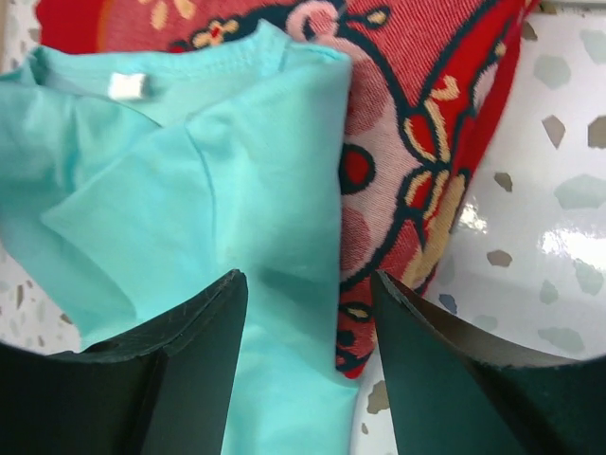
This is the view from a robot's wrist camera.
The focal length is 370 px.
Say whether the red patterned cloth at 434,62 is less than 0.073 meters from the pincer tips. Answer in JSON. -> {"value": false}
